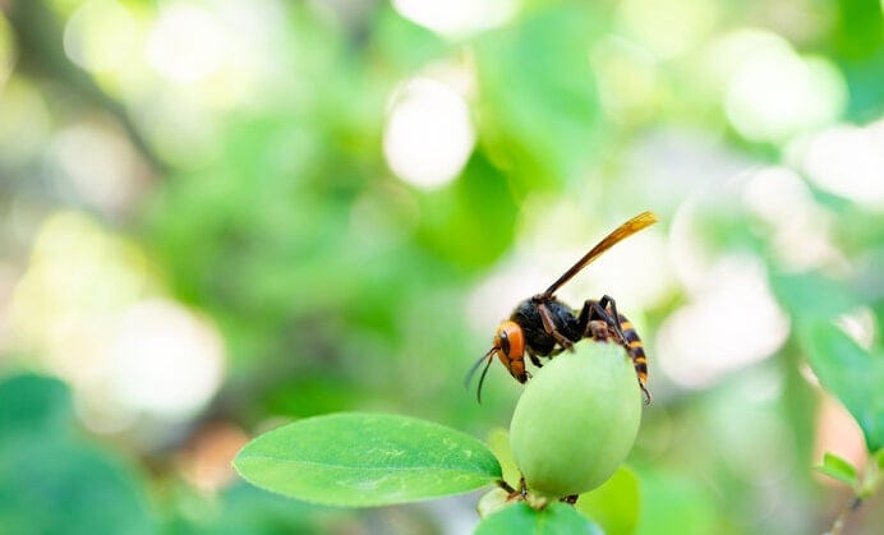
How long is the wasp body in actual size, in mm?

60 millimetres.

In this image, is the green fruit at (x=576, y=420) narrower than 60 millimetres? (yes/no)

Yes.

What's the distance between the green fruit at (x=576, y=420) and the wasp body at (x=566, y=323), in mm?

84 millimetres.

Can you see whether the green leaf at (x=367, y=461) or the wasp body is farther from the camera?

The wasp body.

